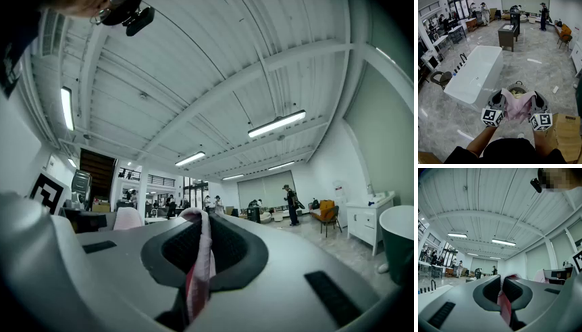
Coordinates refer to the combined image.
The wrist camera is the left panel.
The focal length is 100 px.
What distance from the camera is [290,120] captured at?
1529mm

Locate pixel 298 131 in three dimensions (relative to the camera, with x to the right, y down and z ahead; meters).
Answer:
(2.365, -0.874, 2.030)

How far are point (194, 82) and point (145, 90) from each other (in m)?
0.832

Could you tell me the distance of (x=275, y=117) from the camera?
1.643 meters

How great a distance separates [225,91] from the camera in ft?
4.142

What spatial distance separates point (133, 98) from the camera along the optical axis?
138.5 centimetres

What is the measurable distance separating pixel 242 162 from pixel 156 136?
11.788 ft

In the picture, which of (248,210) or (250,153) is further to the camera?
(250,153)

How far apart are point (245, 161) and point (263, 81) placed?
3.382 metres

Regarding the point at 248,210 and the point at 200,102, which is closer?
the point at 200,102

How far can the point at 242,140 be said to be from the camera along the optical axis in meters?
2.773

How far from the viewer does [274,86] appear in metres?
1.261

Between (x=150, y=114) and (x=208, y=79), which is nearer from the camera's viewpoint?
(x=208, y=79)

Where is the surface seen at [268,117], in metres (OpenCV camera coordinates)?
(1.355, -1.067, 1.927)

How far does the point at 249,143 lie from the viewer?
2.867 metres

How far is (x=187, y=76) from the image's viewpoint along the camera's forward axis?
3.884 feet

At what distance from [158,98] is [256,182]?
5.880 meters
